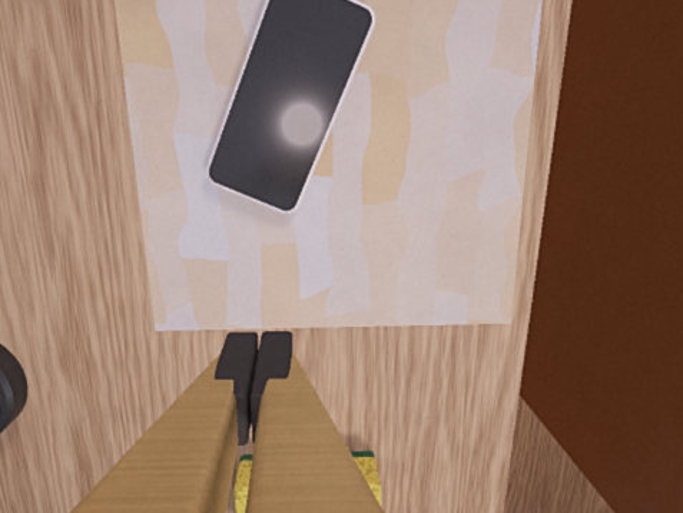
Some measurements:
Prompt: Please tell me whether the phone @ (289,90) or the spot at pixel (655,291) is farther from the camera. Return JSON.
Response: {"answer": "spot at pixel (655,291)"}

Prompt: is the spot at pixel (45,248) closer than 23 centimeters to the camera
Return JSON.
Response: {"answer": false}

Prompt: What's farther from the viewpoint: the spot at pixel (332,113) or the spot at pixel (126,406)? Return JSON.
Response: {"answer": "spot at pixel (126,406)"}

